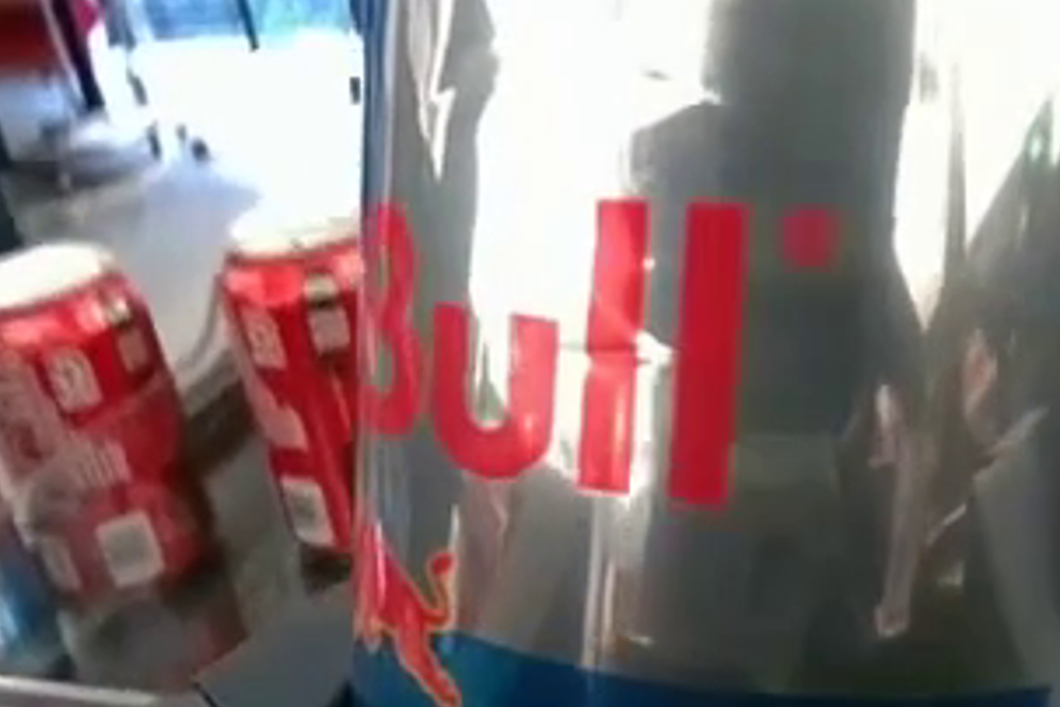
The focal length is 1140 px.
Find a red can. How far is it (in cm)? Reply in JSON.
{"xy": [64, 362], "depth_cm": 38.0}
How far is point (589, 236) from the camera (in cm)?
6.0
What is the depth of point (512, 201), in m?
0.06
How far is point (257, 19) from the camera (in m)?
4.59
